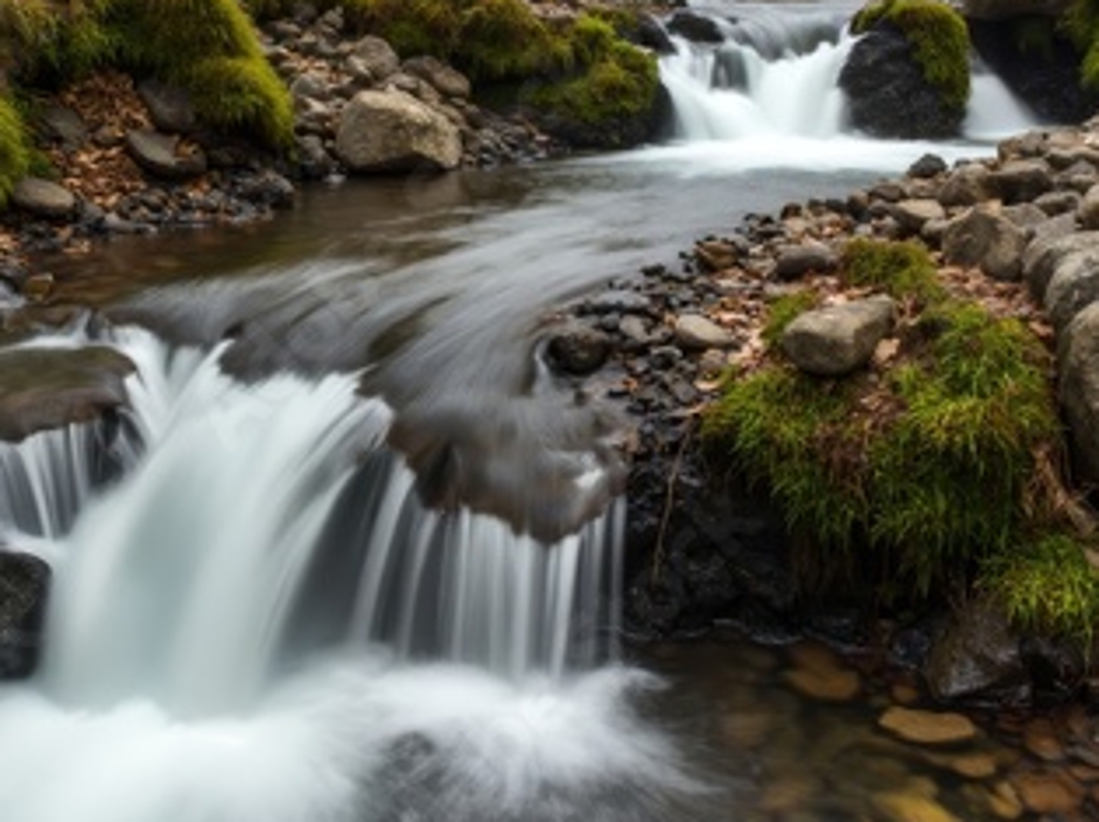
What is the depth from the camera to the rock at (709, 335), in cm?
487.3
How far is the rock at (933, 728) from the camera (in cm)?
361.7
